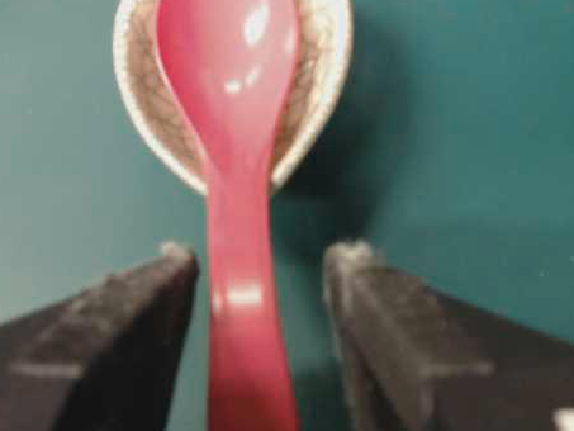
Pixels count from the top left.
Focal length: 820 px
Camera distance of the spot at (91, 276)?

8.4 in

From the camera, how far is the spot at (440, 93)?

9.1 in

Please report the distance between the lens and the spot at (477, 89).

9.0 in

